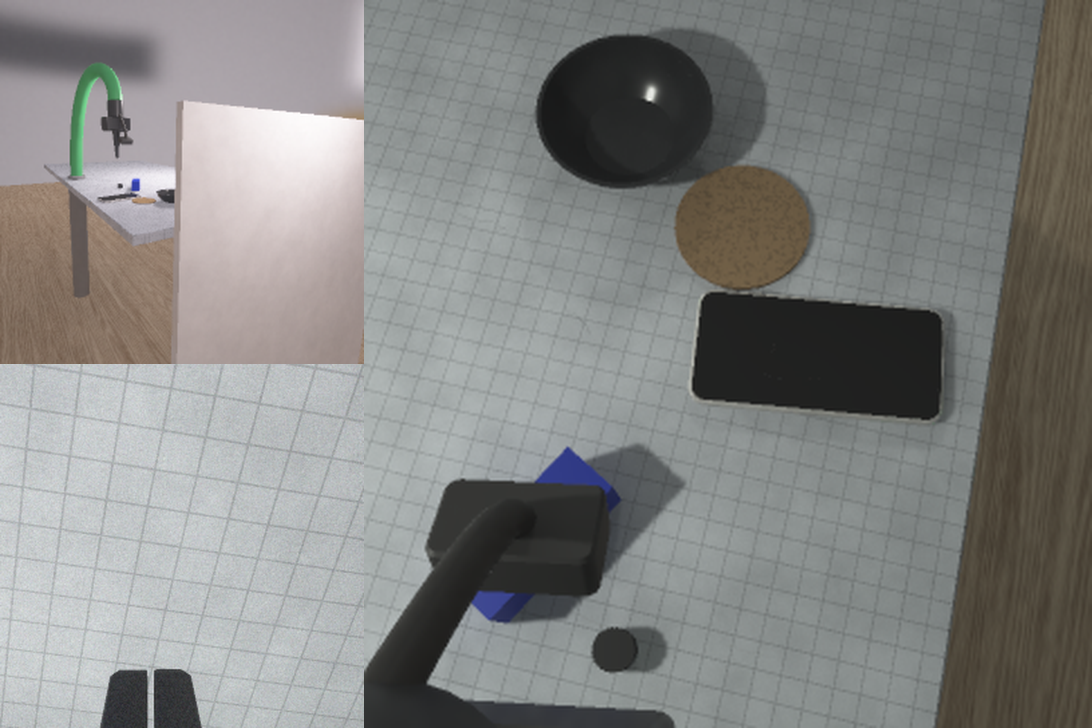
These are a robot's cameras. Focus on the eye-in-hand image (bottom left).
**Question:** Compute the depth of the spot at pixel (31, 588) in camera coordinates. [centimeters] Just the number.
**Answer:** 25.0

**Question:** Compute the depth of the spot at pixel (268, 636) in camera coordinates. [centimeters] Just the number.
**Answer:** 26.8

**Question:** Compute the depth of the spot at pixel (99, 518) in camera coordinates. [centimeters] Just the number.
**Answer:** 23.5

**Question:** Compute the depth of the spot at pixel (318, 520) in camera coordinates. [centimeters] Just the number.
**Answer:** 23.9

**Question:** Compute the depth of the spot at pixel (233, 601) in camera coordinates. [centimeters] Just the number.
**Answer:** 25.8

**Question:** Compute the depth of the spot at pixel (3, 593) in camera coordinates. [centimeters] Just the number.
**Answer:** 25.1

